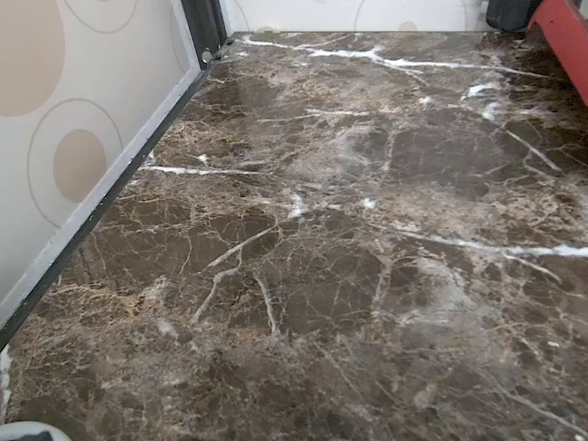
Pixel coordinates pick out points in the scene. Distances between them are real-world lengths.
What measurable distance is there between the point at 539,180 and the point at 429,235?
0.242ft

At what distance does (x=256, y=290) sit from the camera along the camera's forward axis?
0.745 ft

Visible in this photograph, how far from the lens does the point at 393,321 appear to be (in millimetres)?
207

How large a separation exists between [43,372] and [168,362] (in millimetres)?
68

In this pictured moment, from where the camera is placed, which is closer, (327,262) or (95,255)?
(327,262)

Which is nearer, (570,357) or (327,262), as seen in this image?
(570,357)

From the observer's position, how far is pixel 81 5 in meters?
0.32

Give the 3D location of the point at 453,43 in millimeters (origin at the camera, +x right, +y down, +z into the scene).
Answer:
(130, -136, 360)

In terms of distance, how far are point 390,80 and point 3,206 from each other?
0.990ft

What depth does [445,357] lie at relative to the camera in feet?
0.63

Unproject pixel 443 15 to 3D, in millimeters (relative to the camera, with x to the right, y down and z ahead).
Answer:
(138, -180, 408)

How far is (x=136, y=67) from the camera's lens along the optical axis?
0.40 m

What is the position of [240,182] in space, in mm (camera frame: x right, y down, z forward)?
(-37, -24, 285)

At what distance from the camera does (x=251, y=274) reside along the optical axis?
234 millimetres

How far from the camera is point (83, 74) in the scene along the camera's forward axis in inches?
13.22

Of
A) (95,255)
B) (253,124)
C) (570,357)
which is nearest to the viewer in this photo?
(570,357)

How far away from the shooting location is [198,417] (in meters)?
0.19

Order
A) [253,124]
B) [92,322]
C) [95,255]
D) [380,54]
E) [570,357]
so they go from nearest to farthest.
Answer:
[570,357] → [92,322] → [95,255] → [253,124] → [380,54]

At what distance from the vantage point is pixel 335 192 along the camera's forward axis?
10.53 inches

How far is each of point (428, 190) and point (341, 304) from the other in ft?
0.29

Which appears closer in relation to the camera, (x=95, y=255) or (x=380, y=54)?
(x=95, y=255)

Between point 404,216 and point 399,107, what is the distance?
3.97 inches

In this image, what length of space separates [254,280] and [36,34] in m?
0.23
